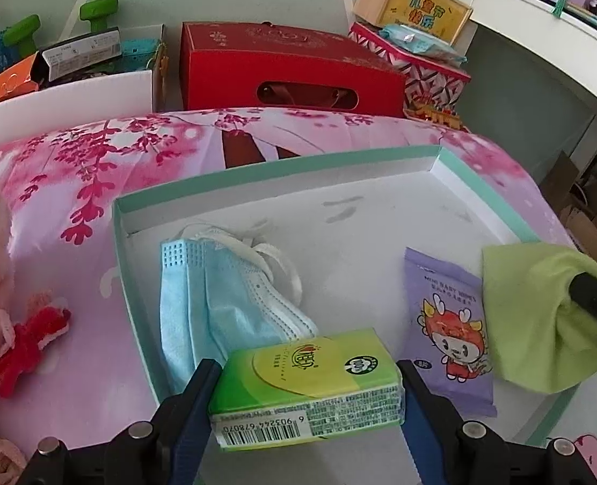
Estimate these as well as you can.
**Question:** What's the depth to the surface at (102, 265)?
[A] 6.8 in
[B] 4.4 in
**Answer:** A

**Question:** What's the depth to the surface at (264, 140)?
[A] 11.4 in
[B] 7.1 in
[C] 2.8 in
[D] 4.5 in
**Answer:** A

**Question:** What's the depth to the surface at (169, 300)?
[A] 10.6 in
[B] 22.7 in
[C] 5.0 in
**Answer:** C

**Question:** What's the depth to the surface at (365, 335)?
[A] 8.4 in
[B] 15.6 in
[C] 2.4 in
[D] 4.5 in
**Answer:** D

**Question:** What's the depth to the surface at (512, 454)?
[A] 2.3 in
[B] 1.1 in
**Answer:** A

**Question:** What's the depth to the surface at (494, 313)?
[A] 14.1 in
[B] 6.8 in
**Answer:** B

